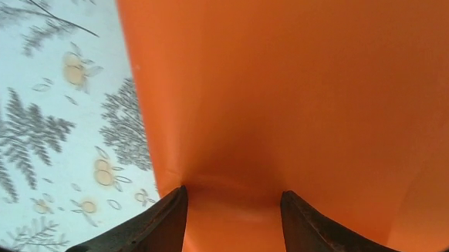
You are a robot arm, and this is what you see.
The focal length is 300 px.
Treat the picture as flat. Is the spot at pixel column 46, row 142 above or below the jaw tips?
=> The spot at pixel column 46, row 142 appears above the jaw tips in the picture.
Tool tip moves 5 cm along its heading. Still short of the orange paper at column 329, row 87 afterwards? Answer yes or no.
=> No.
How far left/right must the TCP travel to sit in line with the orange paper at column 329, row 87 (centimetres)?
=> Looks like 4.6 cm to the right.
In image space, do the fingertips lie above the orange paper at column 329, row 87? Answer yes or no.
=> No.
